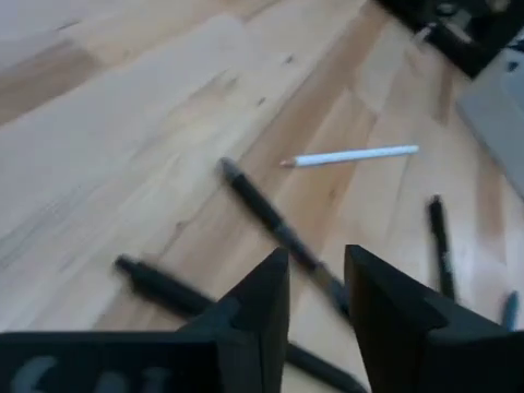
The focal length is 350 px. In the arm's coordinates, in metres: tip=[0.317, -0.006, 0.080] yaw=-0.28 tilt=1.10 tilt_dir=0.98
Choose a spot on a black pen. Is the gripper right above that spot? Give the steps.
Black pen: pixel (255, 202)
Going straight down, the gripper lands at: (212, 335)
Offset right in the image ≈ 0.014 m
Offset up in the image ≈ 0.078 m
Image right, in the arm's axes = (cos(yaw), sin(yaw)) = (cos(-0.28), sin(-0.28)) = (0.961, -0.276)
Image up, in the arm's axes = (-sin(yaw), cos(yaw)) = (0.276, 0.961)
Move = offset right × image right + offset up × image up = 0.014 × (0.961, -0.276) + 0.078 × (0.276, 0.961) = (0.035, 0.071) m
Target = tip + move = (0.317, -0.006) + (0.035, 0.071) = (0.352, 0.065) m
Length of the move = √(0.035² + 0.071²) = 0.079 m
Lined up (within 0.02 m)? 0.079 ≥ 0.02, so no
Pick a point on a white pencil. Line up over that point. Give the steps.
White pencil: pixel (309, 159)
Going straight down, the gripper lands at: (212, 335)
Offset right in the image ≈ 0.055 m
Offset up in the image ≈ 0.132 m
Image right, in the arm's axes = (cos(yaw), sin(yaw)) = (cos(-0.28), sin(-0.28)) = (0.961, -0.276)
Image up, in the arm's axes = (-sin(yaw), cos(yaw)) = (0.276, 0.961)
Move = offset right × image right + offset up × image up = 0.055 × (0.961, -0.276) + 0.132 × (0.276, 0.961) = (0.089, 0.112) m
Target = tip + move = (0.317, -0.006) + (0.089, 0.112) = (0.406, 0.106) m
Length of the move = √(0.089² + 0.112²) = 0.143 m
Lined up before the move (within 0.02 m)? 0.143 ≥ 0.02, so no
